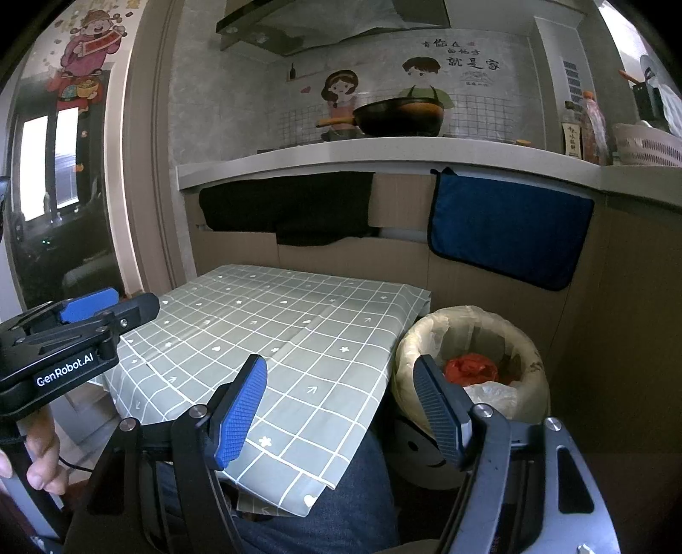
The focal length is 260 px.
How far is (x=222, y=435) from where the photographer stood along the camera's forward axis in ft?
0.224

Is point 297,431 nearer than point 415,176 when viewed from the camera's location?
Yes

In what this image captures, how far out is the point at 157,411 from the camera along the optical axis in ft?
0.845

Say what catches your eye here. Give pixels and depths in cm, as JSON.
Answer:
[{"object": "filled bin", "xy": [471, 362], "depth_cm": 35.2}]

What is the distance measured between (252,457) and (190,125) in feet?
3.887

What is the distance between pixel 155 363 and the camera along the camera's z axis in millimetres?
344

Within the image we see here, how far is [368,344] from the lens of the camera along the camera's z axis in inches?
16.07

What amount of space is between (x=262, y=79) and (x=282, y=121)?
1.024 ft

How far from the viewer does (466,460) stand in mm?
61

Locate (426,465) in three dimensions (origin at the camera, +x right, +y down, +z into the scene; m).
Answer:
(0.140, 0.286, 0.339)

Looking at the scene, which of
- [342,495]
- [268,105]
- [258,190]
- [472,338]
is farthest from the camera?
[268,105]

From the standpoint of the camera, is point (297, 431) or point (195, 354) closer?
point (297, 431)

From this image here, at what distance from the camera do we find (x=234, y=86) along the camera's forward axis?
932mm

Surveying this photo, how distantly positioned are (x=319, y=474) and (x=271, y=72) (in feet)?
5.548

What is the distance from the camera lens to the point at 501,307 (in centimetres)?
53.3

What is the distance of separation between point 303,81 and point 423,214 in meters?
1.097

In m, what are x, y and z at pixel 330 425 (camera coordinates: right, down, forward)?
(-0.011, 0.153, 0.266)

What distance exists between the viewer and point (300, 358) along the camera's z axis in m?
0.385
